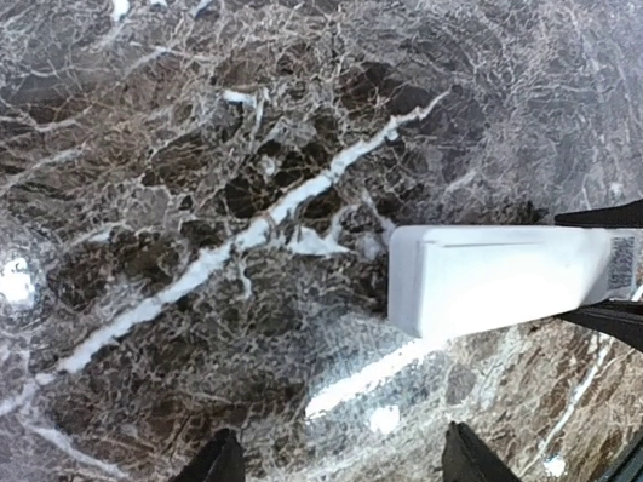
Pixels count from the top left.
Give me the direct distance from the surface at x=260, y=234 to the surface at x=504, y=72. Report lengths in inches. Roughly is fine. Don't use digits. Five inches.
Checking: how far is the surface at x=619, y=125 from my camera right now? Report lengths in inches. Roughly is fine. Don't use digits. Eight inches.
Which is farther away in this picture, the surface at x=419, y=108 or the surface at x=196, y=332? The surface at x=419, y=108.
